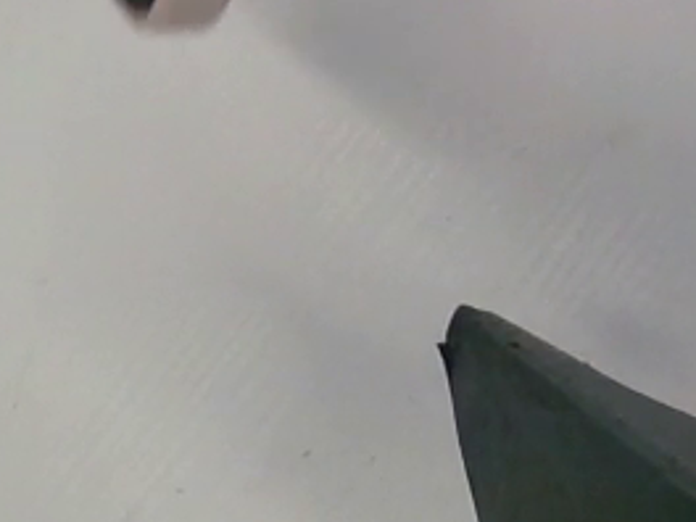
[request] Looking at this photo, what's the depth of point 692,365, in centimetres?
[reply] ~28.9 centimetres
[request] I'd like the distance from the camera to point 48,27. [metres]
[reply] ~0.354 metres
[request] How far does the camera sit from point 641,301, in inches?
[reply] ~11.5 inches
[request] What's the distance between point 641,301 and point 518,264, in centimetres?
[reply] ~3.4 centimetres
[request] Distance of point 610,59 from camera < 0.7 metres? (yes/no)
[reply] yes
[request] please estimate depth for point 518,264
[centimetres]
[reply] ~30.3 centimetres
